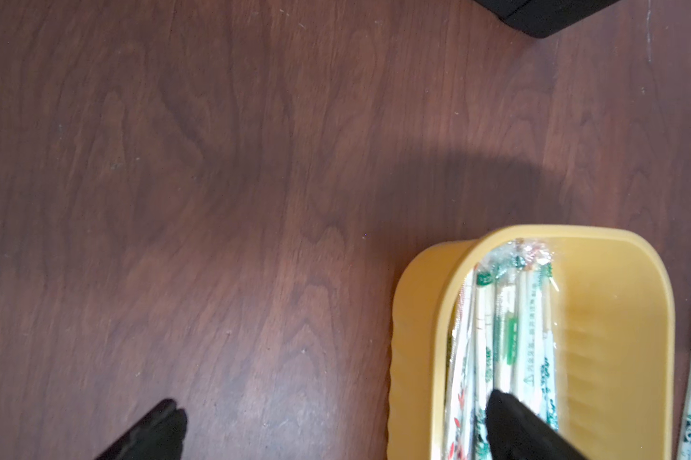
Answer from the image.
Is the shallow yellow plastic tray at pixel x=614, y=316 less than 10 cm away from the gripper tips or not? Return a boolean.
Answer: False
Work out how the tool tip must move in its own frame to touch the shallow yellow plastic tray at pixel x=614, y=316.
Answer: 17.6 cm right, 5.6 cm down, 9.5 cm forward
